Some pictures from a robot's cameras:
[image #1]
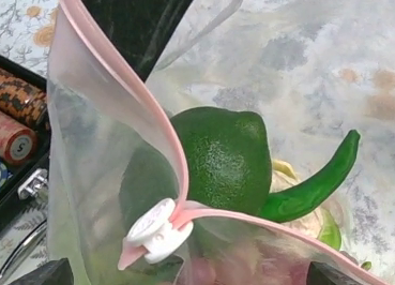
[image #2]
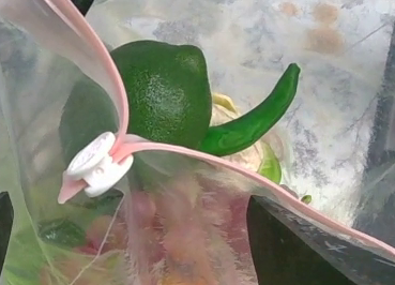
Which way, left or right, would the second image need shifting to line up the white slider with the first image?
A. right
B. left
A
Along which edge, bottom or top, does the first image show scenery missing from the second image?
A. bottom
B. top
B
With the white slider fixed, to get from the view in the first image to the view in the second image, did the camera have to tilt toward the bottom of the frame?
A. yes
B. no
A
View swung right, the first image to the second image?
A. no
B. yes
B
